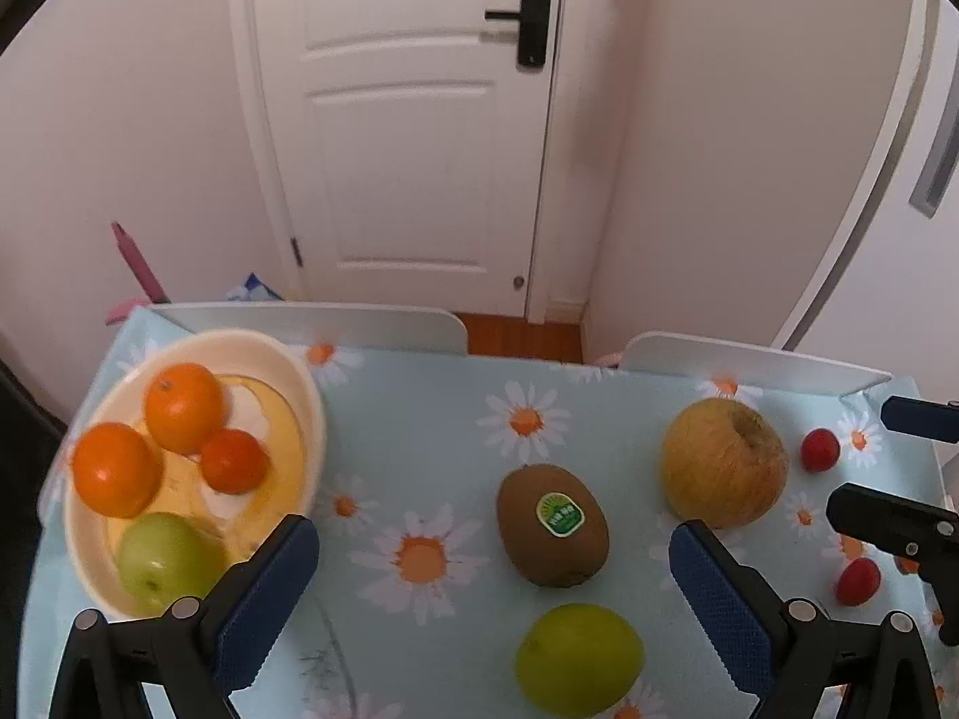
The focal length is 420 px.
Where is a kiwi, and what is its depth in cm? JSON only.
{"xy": [552, 525], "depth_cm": 17.4}
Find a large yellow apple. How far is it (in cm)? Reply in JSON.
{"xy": [723, 464], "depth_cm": 17.1}
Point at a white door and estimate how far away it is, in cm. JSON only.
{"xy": [418, 135], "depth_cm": 89.3}
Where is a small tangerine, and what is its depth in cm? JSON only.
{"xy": [235, 462], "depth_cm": 18.7}
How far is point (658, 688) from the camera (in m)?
0.157
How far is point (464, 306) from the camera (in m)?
1.369
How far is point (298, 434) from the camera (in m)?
0.228
